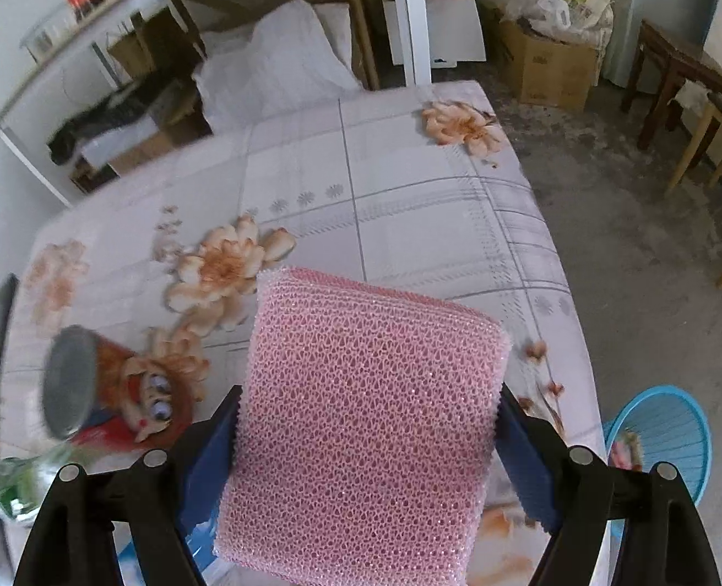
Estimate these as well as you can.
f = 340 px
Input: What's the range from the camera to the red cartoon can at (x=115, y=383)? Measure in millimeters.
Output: ~135 millimeters.
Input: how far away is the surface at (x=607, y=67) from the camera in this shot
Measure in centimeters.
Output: ~95.4 centimeters.
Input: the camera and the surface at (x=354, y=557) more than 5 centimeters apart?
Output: Yes.
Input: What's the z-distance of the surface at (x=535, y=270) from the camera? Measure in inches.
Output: ~8.4 inches.
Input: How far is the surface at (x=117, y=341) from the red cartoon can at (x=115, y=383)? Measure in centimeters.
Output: ~14.5 centimeters.
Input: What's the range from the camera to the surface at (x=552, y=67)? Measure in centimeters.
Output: ~83.8 centimeters.
